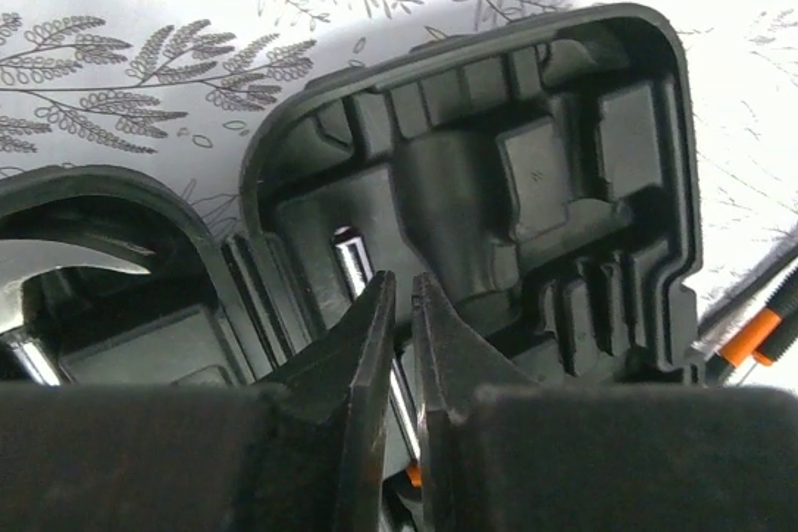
Q: Compared with the jaws, is the screwdriver at (x=795, y=324) on the left or the right?
[A] left [B] right
A: B
Q: Compute the lateral displacement of the black tool case at (x=515, y=160) from the center of the fingertips.
[A] 3 centimeters to the left [B] 3 centimeters to the right
A: B
Q: What's the approach distance from the fingertips to the black tool case at (x=515, y=160)?
[A] 7 centimeters [B] 4 centimeters
A: B
